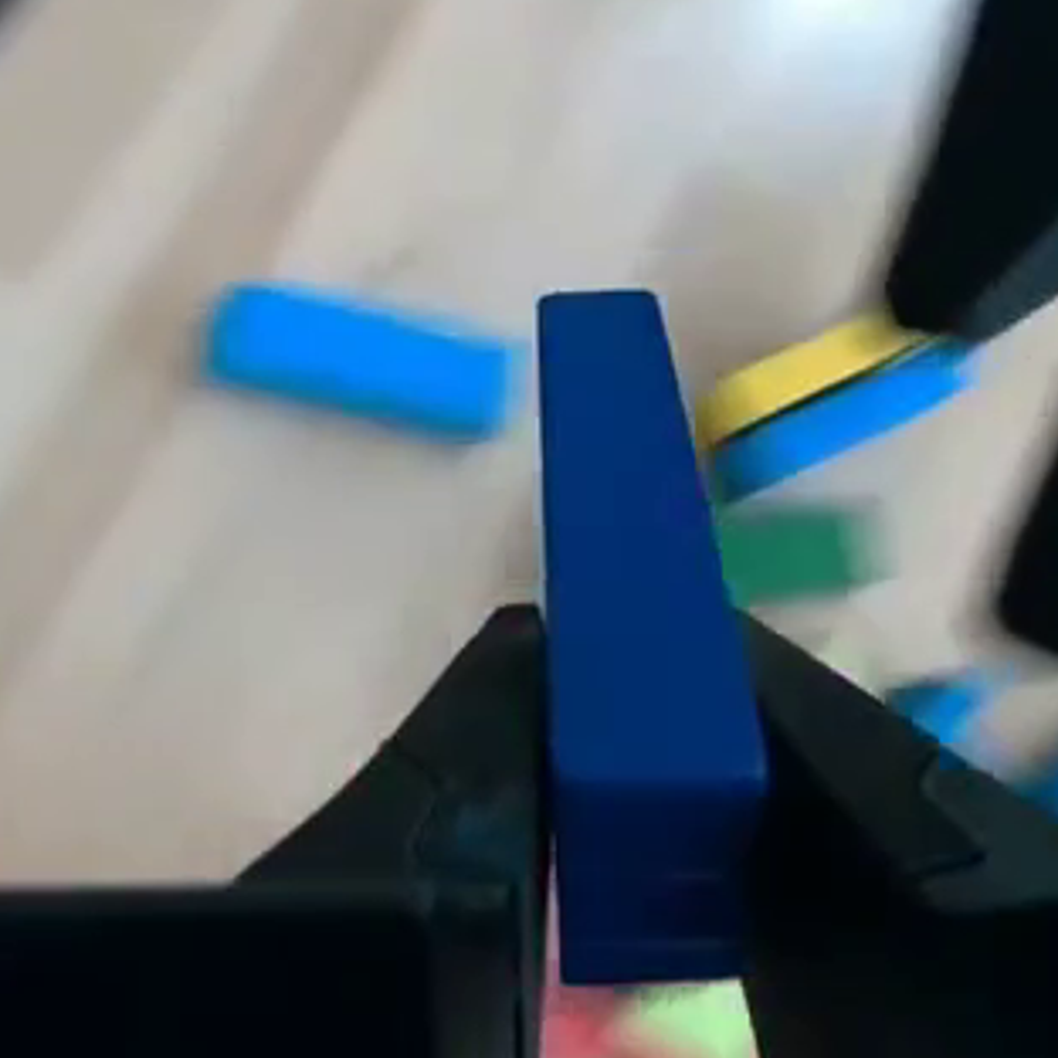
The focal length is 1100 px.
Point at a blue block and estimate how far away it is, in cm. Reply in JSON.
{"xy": [357, 361], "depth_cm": 27.8}
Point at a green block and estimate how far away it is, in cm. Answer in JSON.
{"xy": [795, 551], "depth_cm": 29.8}
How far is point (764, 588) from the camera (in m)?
0.293
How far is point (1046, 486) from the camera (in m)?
0.131
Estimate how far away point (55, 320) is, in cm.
27.5
